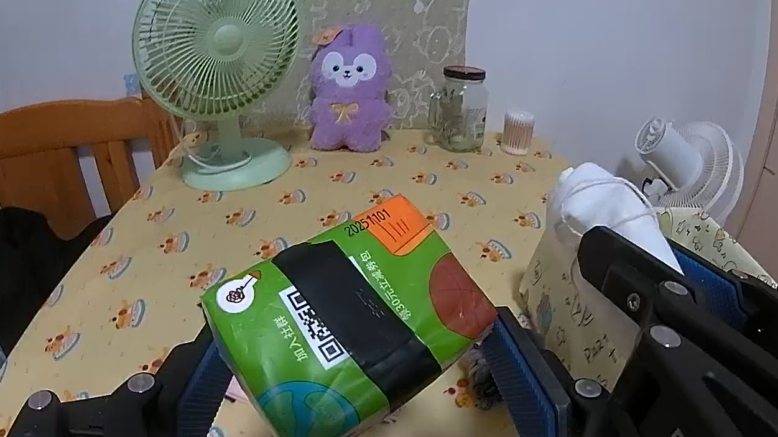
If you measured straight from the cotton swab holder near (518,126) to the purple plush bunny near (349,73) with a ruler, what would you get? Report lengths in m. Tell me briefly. About 0.306 metres, straight-line.
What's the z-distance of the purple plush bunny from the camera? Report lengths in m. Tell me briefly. I'd say 0.607 metres.
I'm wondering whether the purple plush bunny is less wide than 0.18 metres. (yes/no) Yes.
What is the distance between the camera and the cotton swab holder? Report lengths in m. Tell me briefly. Roughly 0.624 metres from the viewpoint.
